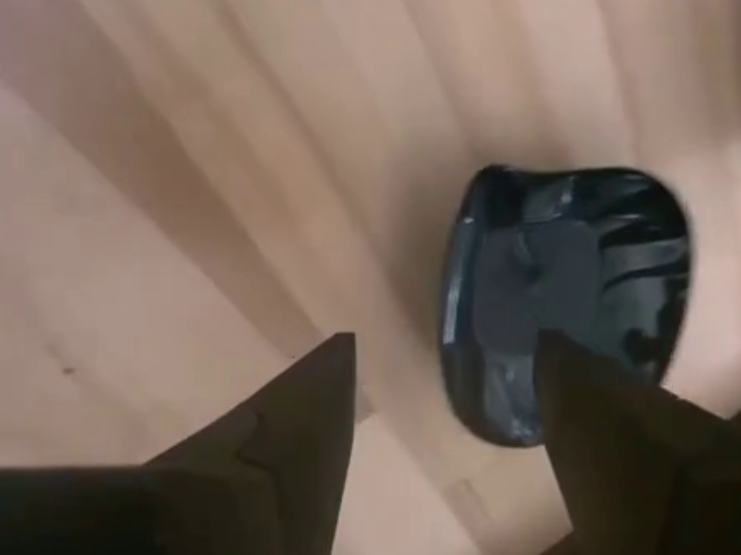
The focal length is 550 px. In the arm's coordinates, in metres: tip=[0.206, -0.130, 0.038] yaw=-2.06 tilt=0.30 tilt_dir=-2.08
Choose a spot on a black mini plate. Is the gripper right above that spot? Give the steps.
Black mini plate: at (568, 251)
Where the gripper would land: (377, 256)
Error right in the picture ≈ 0.051 m
Error up in the picture ≈ 0.004 m
Picture right, in the arm's axes = (cos(yaw), sin(yaw)) = (cos(-2.06), sin(-2.06)) = (-0.470, -0.883)
Picture up, in the arm's axes = (-sin(yaw), cos(yaw)) = (0.883, -0.470)
Move = error right × picture right + error up × picture up = 0.051 × (-0.470, -0.883) + 0.004 × (0.883, -0.470) = (-0.020, -0.047) m
Target = tip + move = (0.206, -0.130) + (-0.020, -0.047) = (0.186, -0.177) m
Length of the move = √((-0.020)² + (-0.047)²) = 0.051 m
Lined up (within 0.02 m)? 0.051 ≥ 0.02, so no
